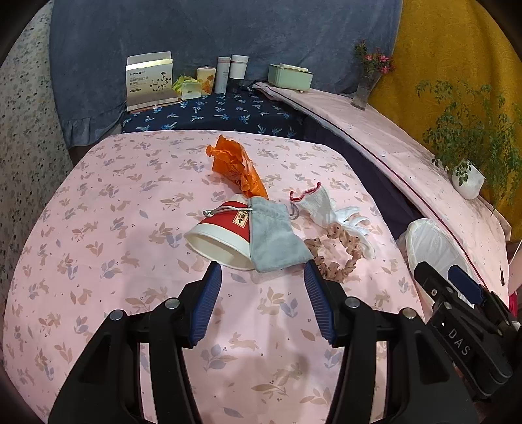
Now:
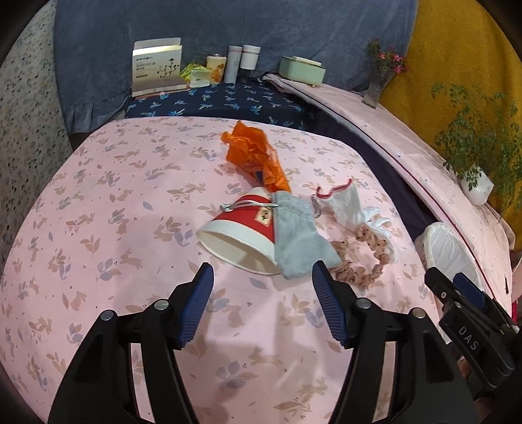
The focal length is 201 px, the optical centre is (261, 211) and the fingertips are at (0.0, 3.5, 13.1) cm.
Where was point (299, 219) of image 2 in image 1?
[273, 221]
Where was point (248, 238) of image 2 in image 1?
[227, 238]
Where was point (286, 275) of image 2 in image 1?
[259, 269]
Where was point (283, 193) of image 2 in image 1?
[257, 199]
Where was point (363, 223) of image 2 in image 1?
[335, 222]
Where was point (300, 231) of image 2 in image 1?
[275, 231]
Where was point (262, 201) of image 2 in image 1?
[240, 206]
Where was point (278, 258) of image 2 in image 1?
[252, 255]
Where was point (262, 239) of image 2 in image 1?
[239, 239]
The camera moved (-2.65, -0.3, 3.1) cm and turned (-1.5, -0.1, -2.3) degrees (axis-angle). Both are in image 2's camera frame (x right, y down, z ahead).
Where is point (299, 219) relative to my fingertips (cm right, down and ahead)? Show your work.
In image 1: (273, 221)
Lens distortion: small
Corrected for the turn = (273, 221) rotated by (1.5, 0.1, 2.3) degrees = (273, 216)
Shift in x = 273 - 299 = -26 px
Pixels from centre = 273 - 261 = 12 px
Depth = (focal length · move right - pixels from centre · move ahead) / shift = (201 · (-2.65) - 12 · 3.1) / (-26) = (-532.65 - 37.2) / (-26) = -569.85 / (-26) = 21.9 cm
Right of the camera = (x - centre x) · depth / focal length = (299 - 261) · 21.9 / 201 = 4.1 cm
Down from the camera = (y - centre y) · depth / focal length = (219 - 211) · 21.9 / 201 = 0.9 cm
From the fingertips = (right, down, depth) - fingertips = (4.1, 0.9, 21.9) - (0.0, 3.5, 13.1) = (4.1, -2.6, 8.8) cm
Between the fingers? no
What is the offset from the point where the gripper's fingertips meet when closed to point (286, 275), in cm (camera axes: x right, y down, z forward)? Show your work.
In image 1: (259, 269)
Lens distortion: small
Corrected for the turn = (259, 269) rotated by (1.5, 0.1, 2.3) degrees = (257, 263)
Shift in x = 257 - 286 = -29 px
Pixels from centre = 257 - 261 = -4 px
Depth = (focal length · move right - pixels from centre · move ahead) / shift = (201 · (-2.65) - (-4) · 3.1) / (-29) = (-532.65 - (-12.4)) / (-29) = -520.25 / (-29) = 17.9 cm
Right of the camera ≈ 2.3 cm
Down from the camera ≈ 5.9 cm
From the fingertips = (right, down, depth) - fingertips = (2.3, 5.9, 17.9) - (0.0, 3.5, 13.1) = (2.3, 2.4, 4.8) cm
Between the fingers? no
